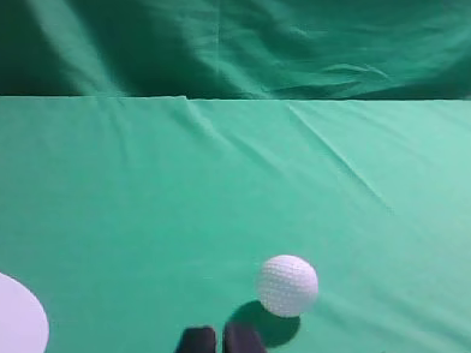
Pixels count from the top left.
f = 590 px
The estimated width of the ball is 39mm.
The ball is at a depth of 368mm.
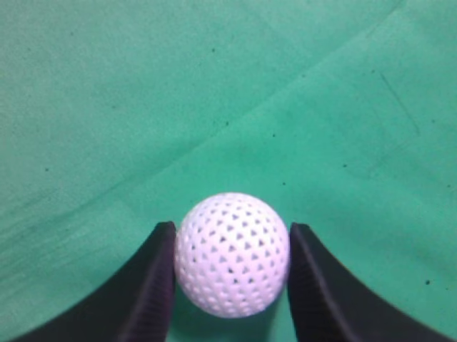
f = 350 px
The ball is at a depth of 99mm.
